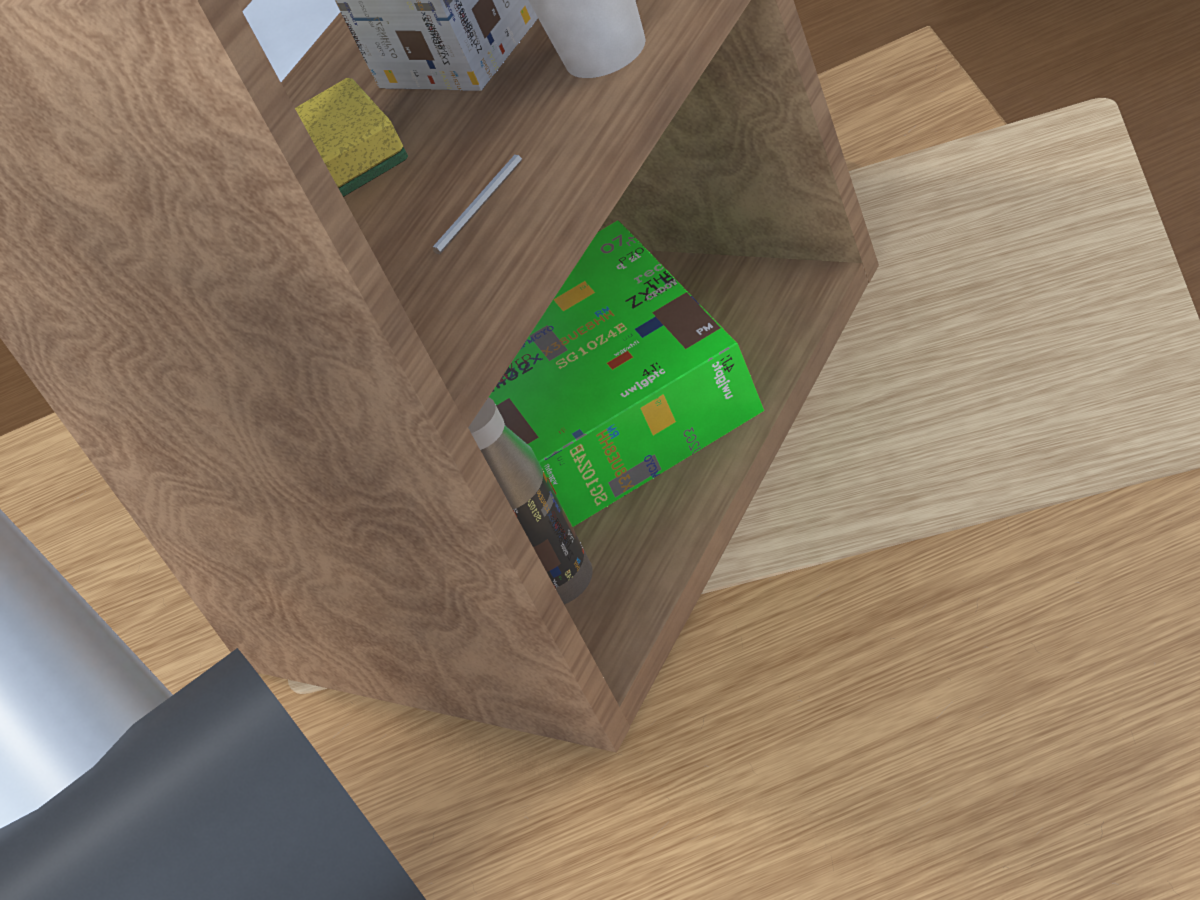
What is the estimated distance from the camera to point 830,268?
127.3cm

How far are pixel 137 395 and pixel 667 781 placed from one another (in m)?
0.34

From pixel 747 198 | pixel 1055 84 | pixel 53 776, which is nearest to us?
pixel 53 776

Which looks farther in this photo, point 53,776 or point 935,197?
point 935,197

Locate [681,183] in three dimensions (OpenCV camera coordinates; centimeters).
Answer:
(5.3, -17.3, 128.7)

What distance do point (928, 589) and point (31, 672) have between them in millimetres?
612

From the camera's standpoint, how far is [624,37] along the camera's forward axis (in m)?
1.06

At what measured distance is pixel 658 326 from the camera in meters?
1.20

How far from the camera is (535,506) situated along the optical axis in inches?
43.07

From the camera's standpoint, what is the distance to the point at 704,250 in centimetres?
132.6

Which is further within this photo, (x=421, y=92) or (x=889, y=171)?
(x=889, y=171)

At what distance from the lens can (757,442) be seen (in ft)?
3.88

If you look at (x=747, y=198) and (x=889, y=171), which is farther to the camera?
(x=889, y=171)

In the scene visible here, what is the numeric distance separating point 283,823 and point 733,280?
82.2cm

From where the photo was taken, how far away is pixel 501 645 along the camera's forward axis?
1.04m

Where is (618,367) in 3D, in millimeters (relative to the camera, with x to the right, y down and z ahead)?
(11, -49, 1182)

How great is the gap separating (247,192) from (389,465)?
0.17m

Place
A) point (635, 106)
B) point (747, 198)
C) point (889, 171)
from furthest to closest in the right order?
point (889, 171) > point (747, 198) > point (635, 106)

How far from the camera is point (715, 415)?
1184 millimetres

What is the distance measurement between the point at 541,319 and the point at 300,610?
24.9 centimetres

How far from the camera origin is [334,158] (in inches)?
41.83

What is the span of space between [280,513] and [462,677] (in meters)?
0.14

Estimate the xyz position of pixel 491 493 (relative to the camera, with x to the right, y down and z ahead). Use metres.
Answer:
(-0.052, 0.021, 0.951)
